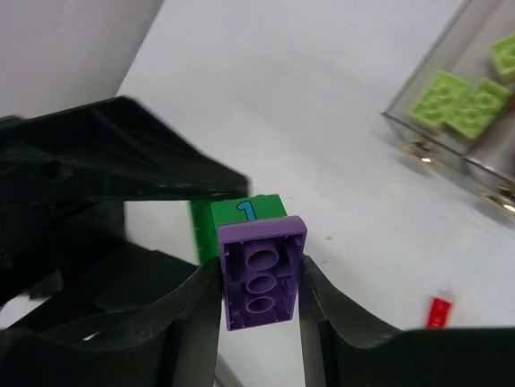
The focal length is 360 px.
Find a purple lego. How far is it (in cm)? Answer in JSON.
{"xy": [261, 251], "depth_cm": 14.1}
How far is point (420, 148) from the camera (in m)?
0.316
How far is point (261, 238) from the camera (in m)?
0.127
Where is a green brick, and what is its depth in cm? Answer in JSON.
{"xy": [447, 89], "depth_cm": 32.8}
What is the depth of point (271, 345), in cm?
41.5
